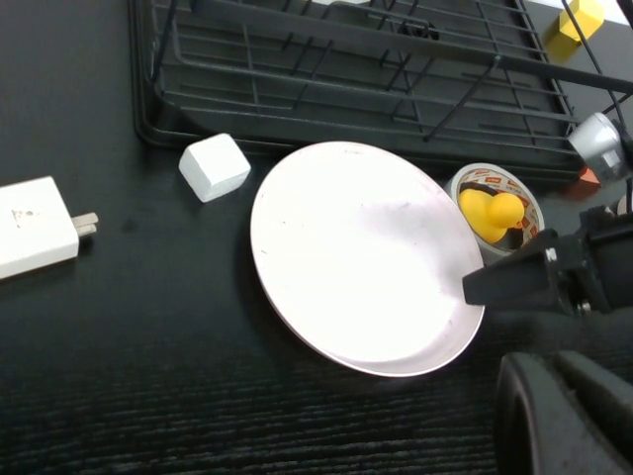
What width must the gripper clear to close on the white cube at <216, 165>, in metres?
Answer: 0.044 metres
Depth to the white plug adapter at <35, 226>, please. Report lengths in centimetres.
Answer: 34.2 centimetres
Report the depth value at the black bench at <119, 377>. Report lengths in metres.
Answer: 0.345 metres
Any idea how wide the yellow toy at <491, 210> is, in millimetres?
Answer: 44 millimetres
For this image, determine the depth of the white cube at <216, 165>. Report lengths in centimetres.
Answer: 41.5 centimetres
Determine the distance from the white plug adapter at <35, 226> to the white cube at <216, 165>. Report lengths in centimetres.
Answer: 12.4 centimetres
